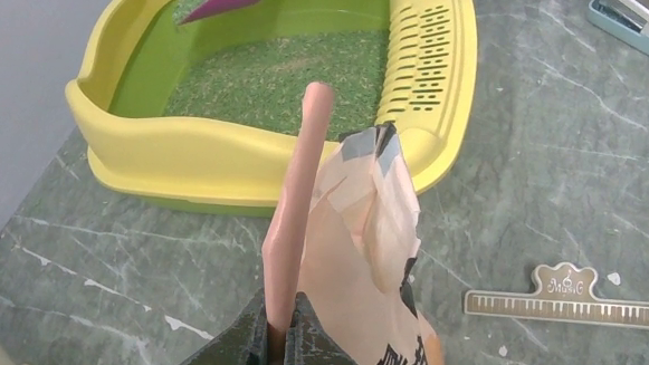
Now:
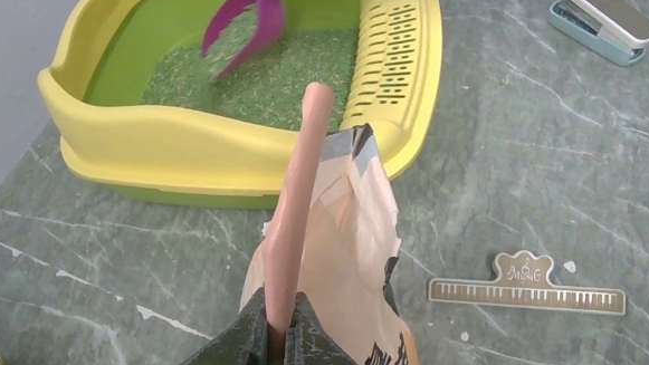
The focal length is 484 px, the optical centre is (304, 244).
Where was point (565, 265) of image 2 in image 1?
[609, 276]
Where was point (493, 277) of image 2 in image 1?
[532, 289]
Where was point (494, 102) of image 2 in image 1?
[530, 104]
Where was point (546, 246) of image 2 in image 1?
[588, 256]
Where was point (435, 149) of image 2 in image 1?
[468, 154]
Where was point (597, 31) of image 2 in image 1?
[640, 28]
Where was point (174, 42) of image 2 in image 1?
[199, 47]
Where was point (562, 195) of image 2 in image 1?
[604, 203]
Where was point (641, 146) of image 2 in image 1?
out of view
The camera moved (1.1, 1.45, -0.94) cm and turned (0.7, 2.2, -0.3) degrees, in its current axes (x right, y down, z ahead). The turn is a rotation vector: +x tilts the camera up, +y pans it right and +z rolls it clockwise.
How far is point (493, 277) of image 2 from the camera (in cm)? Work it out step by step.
Same point in image 1: (532, 289)
Lens distortion: small
Without the rotation = (532, 289) rotated by (-0.7, -2.2, 0.3) degrees = (510, 295)
Parallax in y = 295 - 277 = 18 px
Pixels from centre = 295 - 244 = 51 px
Depth = (focal length × move down - pixels from centre × move ahead) / parallax = (484 × 1.45 - 51 × (-0.94)) / 18 = (701.8 - (-47.94)) / 18 = 749.74 / 18 = 41.7 cm
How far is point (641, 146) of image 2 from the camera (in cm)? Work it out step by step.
Same point in image 1: out of view, so can't triangulate
Depth by eye ≈ 43.3 cm
